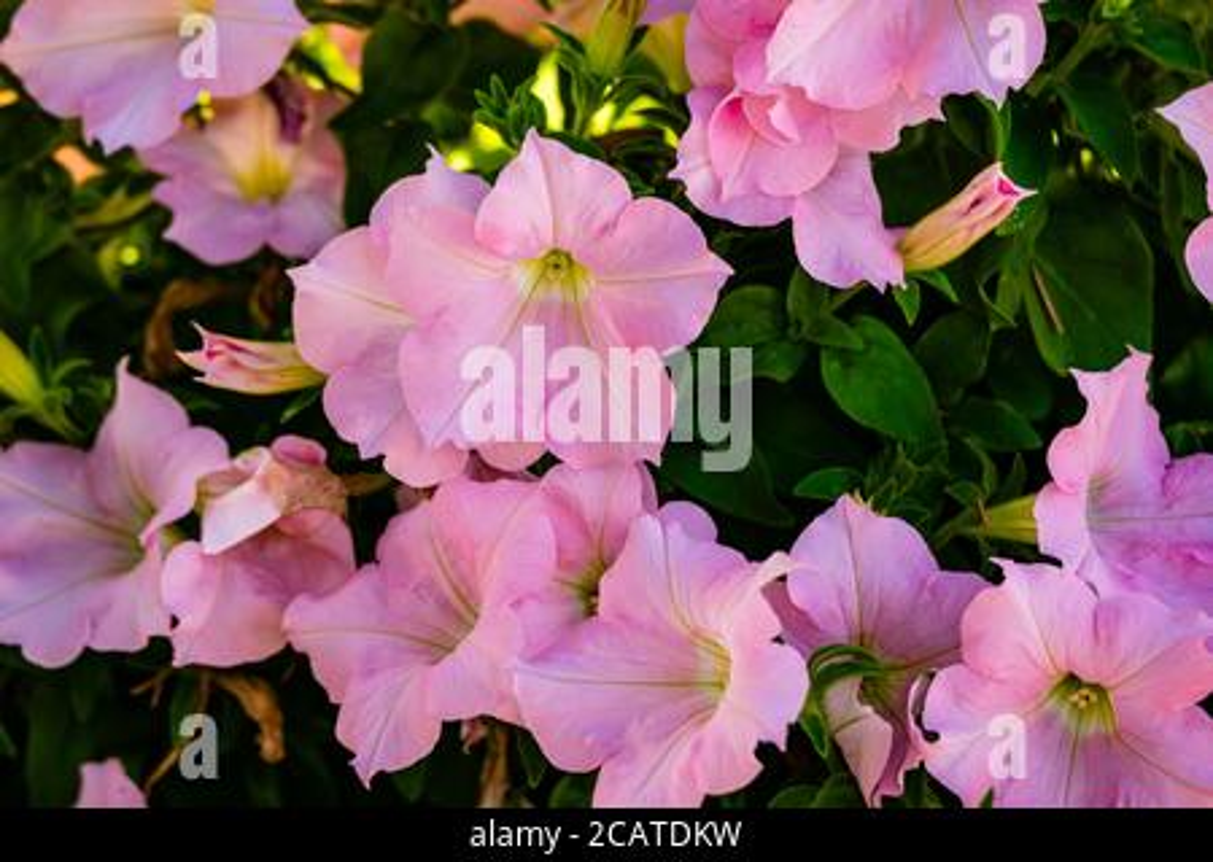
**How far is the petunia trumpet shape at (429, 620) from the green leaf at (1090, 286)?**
~6.6in

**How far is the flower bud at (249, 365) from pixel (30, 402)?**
~3.1in

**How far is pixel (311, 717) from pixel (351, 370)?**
~5.5in

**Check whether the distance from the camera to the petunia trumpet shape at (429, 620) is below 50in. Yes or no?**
yes

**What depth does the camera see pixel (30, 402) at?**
~27.4in

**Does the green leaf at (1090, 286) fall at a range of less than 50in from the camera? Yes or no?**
yes

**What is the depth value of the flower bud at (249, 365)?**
~25.3in

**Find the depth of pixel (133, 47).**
~27.3in

